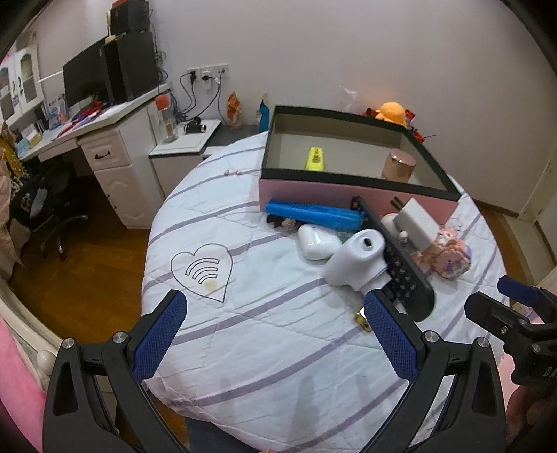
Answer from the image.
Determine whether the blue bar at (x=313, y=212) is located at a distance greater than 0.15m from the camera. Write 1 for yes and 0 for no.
1
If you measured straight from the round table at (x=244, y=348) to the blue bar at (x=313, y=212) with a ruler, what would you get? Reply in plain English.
A string stretched from the round table at (x=244, y=348) to the blue bar at (x=313, y=212) would measure 0.151m.
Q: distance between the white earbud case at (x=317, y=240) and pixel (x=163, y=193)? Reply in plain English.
The distance of the white earbud case at (x=317, y=240) from pixel (x=163, y=193) is about 1.160m.
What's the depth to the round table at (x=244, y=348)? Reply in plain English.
In this image, the depth of the round table at (x=244, y=348) is roughly 0.156m.
